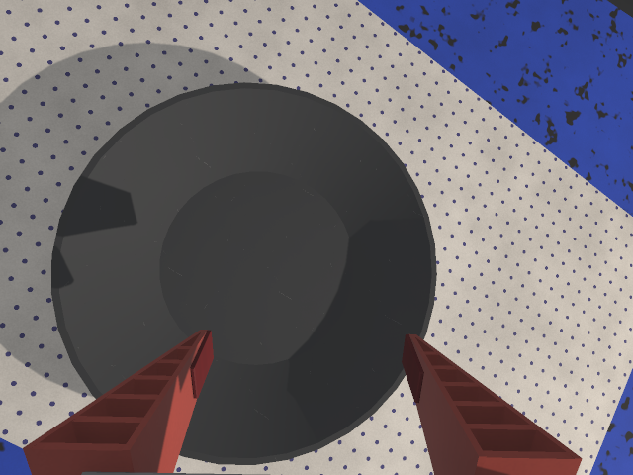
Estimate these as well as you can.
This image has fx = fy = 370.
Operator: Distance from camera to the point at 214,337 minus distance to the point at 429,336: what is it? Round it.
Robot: -3 centimetres
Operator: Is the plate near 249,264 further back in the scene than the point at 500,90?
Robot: no
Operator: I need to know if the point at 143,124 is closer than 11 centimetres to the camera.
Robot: no
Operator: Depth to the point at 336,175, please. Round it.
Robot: 20 centimetres
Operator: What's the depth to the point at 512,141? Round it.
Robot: 24 centimetres
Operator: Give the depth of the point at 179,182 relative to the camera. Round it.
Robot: 19 centimetres
